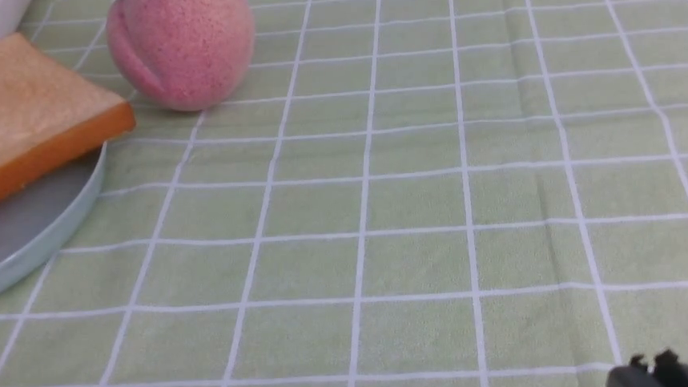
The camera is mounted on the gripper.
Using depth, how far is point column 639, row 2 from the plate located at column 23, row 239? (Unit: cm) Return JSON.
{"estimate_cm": 37.2}

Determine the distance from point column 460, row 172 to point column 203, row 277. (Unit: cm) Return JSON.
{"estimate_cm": 13.0}

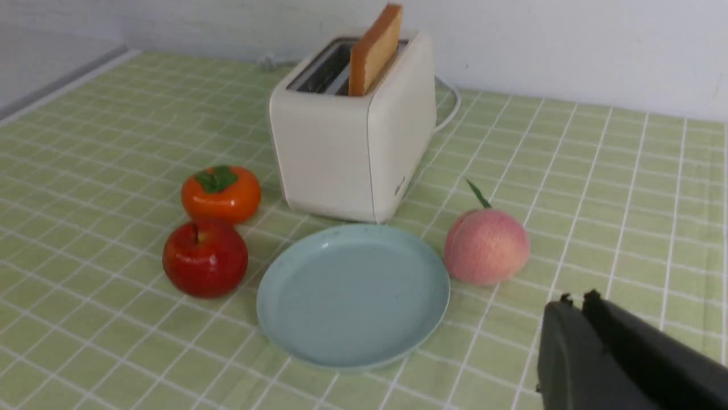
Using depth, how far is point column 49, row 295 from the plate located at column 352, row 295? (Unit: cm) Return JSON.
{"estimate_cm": 35.3}

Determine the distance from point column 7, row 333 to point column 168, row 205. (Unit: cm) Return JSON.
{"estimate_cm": 23.0}

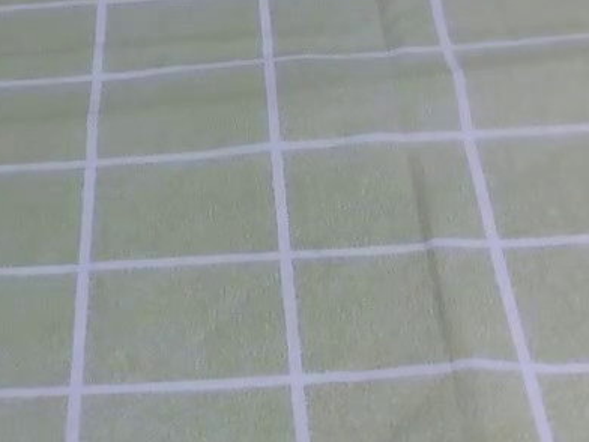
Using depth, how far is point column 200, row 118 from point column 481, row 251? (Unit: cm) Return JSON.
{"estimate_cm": 8.7}

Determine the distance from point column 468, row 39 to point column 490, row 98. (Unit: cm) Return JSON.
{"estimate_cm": 2.7}

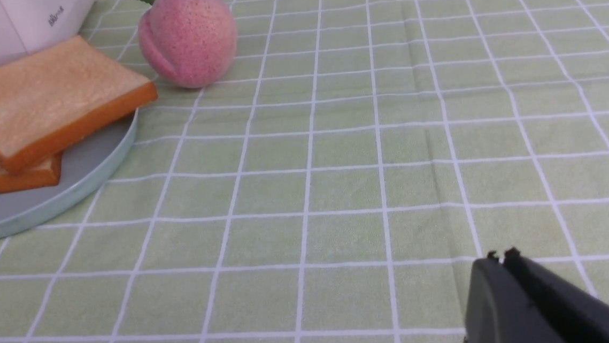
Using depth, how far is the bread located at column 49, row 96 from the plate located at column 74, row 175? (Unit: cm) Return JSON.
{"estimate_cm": 6.1}

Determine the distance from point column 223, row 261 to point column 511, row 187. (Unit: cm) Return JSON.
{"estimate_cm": 17.6}

